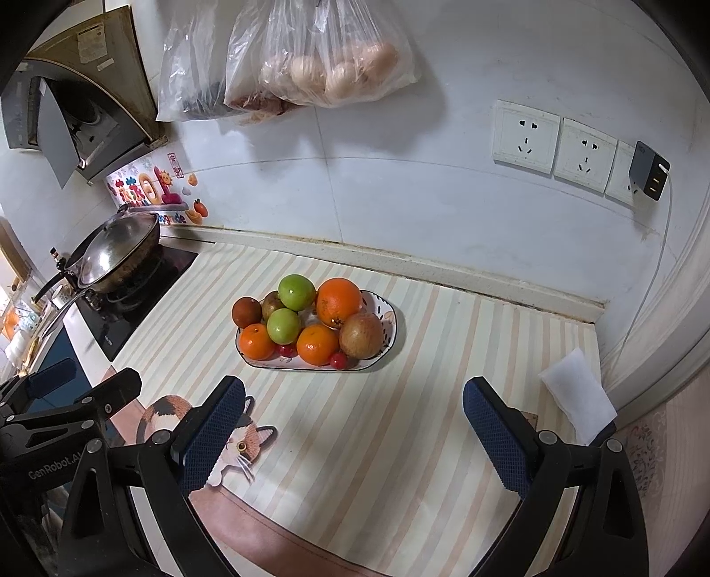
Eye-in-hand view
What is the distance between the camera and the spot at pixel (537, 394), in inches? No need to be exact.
13
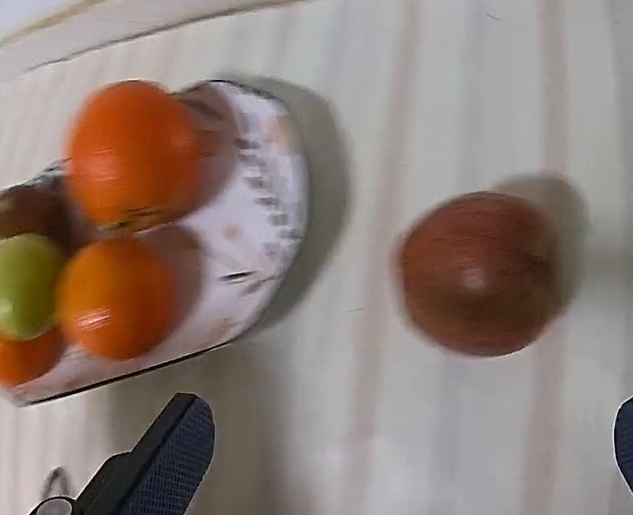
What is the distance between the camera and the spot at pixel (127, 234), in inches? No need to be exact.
11
